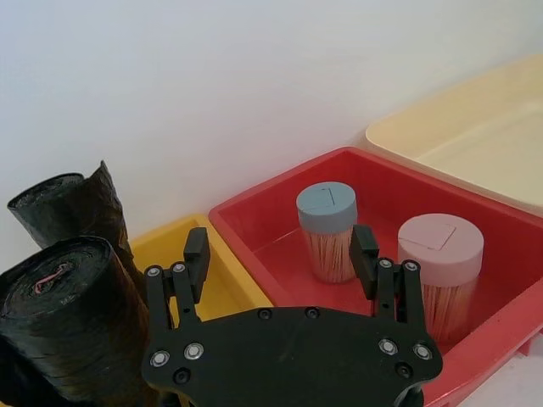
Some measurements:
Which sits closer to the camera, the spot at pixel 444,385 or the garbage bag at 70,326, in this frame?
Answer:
the garbage bag at 70,326
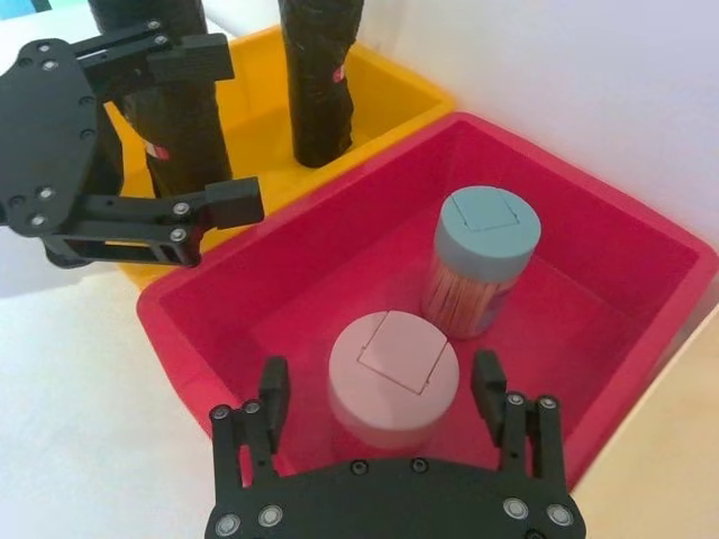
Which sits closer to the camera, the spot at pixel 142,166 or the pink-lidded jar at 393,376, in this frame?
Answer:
the pink-lidded jar at 393,376
